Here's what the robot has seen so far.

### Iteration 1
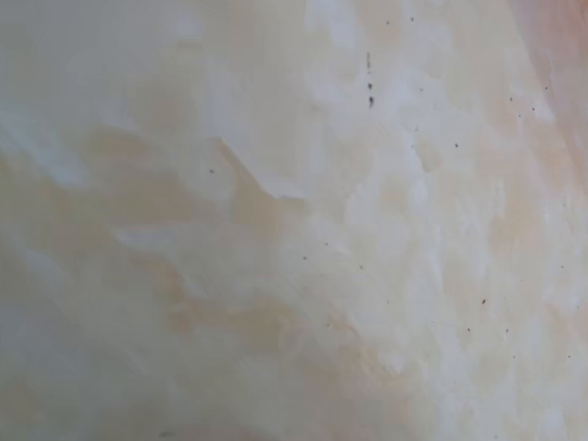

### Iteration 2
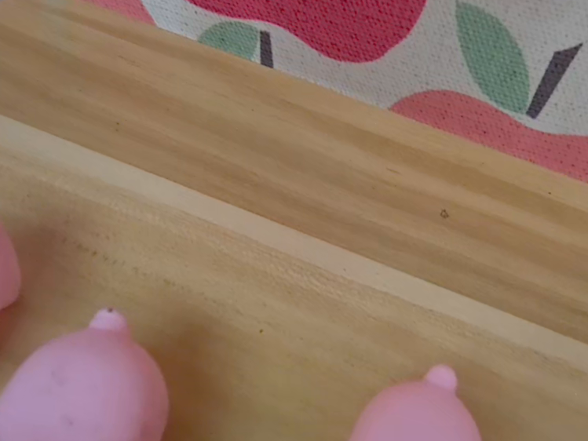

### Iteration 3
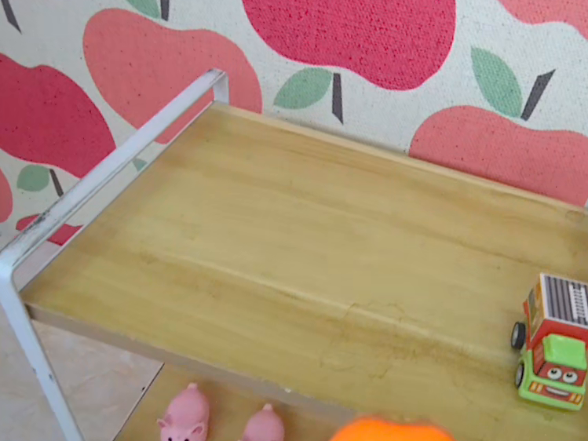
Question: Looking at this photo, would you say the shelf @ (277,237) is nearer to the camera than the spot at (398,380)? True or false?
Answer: false

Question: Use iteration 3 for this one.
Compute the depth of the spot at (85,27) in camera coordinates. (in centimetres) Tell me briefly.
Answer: Estimated at 56.2 cm.

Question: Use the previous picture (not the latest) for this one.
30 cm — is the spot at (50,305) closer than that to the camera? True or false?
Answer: true

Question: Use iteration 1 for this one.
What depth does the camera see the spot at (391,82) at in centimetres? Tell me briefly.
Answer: Its depth is about 15.5 cm.

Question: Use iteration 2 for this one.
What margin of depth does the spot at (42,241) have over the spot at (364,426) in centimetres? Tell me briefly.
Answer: Approximately 5.7 cm.

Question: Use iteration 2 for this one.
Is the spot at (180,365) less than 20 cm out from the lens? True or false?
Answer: true

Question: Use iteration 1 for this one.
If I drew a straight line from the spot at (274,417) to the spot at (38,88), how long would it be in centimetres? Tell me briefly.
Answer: Roughly 7.4 cm in a straight line.

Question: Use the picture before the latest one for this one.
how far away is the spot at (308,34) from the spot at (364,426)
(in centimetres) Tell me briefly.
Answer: About 27.1 cm apart.

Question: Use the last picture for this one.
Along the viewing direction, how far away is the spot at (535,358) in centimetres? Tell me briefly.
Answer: The camera is 22.5 cm from the spot at (535,358).

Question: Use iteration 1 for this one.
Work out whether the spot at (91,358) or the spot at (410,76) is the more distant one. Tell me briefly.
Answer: The spot at (410,76) lies farther out.

